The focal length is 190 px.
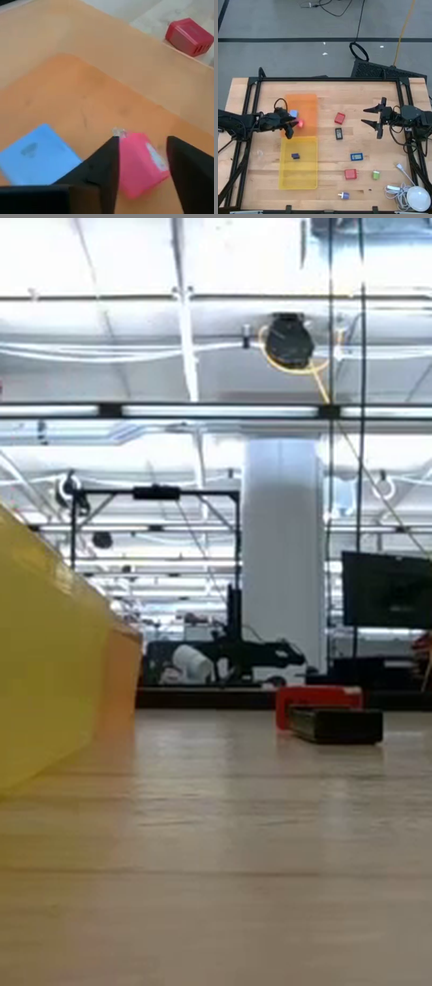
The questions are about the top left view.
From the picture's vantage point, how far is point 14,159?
140 millimetres

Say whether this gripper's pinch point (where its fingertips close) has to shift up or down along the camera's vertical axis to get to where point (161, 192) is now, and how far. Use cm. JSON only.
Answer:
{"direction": "down", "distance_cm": 5.3}

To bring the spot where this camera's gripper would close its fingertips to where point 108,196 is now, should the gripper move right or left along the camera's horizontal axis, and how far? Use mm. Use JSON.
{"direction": "left", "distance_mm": 20}

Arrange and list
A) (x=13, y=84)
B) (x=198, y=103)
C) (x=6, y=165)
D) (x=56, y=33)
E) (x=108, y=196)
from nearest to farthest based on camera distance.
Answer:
(x=108, y=196) → (x=6, y=165) → (x=198, y=103) → (x=13, y=84) → (x=56, y=33)

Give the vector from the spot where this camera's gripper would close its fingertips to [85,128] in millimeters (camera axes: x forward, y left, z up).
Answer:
(83, 40, -1)

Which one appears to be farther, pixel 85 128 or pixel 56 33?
pixel 56 33

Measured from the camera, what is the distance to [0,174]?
16.0 centimetres

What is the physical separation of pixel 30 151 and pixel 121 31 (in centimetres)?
14.3

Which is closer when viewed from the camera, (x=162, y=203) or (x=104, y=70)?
(x=162, y=203)

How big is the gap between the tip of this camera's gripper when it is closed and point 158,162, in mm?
41

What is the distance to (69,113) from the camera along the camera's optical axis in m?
0.200

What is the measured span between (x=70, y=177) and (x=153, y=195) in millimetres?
120

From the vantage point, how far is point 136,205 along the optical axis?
0.504 feet

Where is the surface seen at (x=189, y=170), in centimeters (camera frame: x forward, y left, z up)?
(7.3, -3.3, -2.5)

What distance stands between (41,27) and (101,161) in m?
0.190

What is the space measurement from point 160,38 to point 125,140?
0.213m

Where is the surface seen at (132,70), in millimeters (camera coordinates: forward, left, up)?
(219, -29, 42)

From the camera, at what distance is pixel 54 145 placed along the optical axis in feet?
0.487

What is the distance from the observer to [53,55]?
249mm

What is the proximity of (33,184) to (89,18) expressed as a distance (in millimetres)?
172

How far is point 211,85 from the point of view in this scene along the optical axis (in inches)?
6.73

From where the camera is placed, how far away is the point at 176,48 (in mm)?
283

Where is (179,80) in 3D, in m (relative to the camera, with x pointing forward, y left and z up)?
(0.186, -0.073, 0.026)

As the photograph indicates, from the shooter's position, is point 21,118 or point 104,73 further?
point 104,73

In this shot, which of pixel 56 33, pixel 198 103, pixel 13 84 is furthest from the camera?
pixel 56 33

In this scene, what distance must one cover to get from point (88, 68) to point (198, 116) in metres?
0.140

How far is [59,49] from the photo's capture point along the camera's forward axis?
25.3 cm
